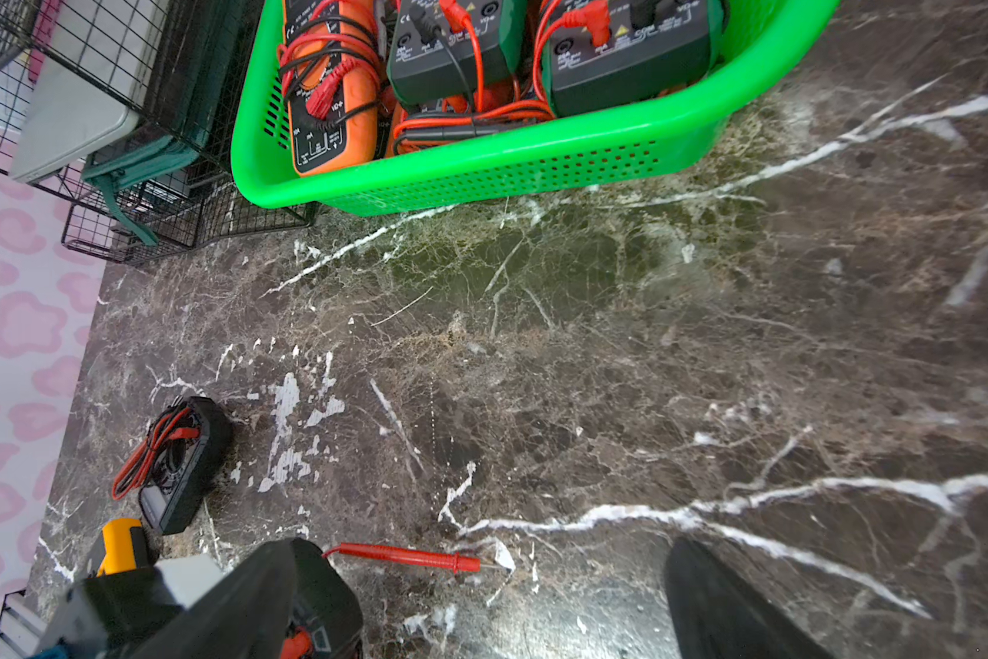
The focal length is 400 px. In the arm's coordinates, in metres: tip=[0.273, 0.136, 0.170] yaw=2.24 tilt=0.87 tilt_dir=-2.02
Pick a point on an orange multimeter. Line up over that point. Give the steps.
Orange multimeter: pixel (331, 66)
Spot straight below the gripper: (605, 508)
Gap right in the image ≈ -0.143 m
Gap up in the image ≈ 0.270 m
Image right, in the arm's axes = (cos(yaw), sin(yaw)) = (cos(2.24), sin(2.24)) = (-0.620, 0.784)
Image up, in the arm's axes = (-sin(yaw), cos(yaw)) = (-0.784, -0.620)
Move = gap right × image right + gap up × image up = -0.143 × (-0.620, 0.784) + 0.270 × (-0.784, -0.620) = (-0.123, -0.280) m
Target = tip + move = (0.273, 0.136) + (-0.123, -0.280) = (0.150, -0.144) m
Distance to move = √((-0.123)² + (-0.280)²) = 0.306 m
Lined up to begin with (within 0.02 m)? 0.306 ≥ 0.02, so no
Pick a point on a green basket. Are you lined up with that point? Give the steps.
Green basket: pixel (653, 137)
Spot straight below the gripper: (605, 508)
Gap right in the image ≈ 0.050 m
Gap up in the image ≈ 0.144 m
Image right, in the arm's axes = (cos(yaw), sin(yaw)) = (cos(2.24), sin(2.24)) = (-0.620, 0.784)
Image up, in the arm's axes = (-sin(yaw), cos(yaw)) = (-0.784, -0.620)
Move = gap right × image right + gap up × image up = 0.050 × (-0.620, 0.784) + 0.144 × (-0.784, -0.620) = (-0.144, -0.050) m
Target = tip + move = (0.273, 0.136) + (-0.144, -0.050) = (0.129, 0.086) m
Distance to move = √((-0.144)² + (-0.050)²) = 0.152 m
Lined up (within 0.02 m)? 0.152 ≥ 0.02, so no
